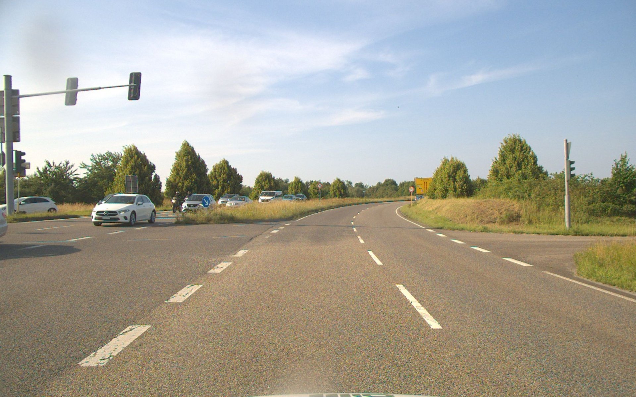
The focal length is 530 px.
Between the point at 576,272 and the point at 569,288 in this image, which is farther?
the point at 576,272

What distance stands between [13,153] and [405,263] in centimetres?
2453

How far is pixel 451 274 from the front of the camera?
35.4ft

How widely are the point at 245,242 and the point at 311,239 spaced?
9.16ft

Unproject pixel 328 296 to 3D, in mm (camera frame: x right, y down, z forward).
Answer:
(89, 1500, 8339)

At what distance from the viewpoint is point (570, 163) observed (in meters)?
24.3

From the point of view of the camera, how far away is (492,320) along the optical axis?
676cm

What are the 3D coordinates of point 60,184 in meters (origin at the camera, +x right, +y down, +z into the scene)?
(-36.23, -1.47, 73.64)

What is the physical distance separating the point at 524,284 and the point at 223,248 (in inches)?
333

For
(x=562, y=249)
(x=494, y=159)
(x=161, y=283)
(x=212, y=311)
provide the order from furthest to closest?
(x=494, y=159) → (x=562, y=249) → (x=161, y=283) → (x=212, y=311)

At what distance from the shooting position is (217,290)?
8661 millimetres

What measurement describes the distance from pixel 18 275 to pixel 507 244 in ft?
47.4

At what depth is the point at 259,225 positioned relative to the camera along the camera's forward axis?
2657cm

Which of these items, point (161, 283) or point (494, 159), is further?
point (494, 159)

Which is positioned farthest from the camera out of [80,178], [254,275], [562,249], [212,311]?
[80,178]

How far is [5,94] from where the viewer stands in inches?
1115

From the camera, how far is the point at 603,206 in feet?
94.5

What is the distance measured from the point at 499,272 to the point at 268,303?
5.81 meters

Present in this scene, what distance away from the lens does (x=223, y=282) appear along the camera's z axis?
373 inches

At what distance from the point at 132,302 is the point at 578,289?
7399mm

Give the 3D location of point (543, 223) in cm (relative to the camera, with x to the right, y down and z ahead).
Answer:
(1154, 139, 2798)

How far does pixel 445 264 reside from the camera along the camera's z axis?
12367mm

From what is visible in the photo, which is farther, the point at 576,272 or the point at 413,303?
the point at 576,272
